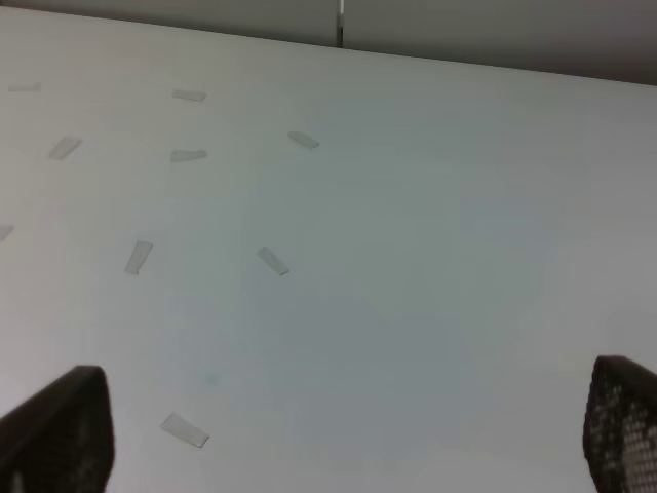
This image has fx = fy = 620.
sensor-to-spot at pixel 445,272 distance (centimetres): 47.0
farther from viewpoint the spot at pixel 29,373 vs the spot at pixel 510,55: spot at pixel 510,55
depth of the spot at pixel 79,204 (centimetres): 51.1
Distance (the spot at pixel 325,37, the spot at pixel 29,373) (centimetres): 48.6
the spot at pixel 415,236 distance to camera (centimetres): 49.6
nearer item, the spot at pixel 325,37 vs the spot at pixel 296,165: spot at pixel 296,165
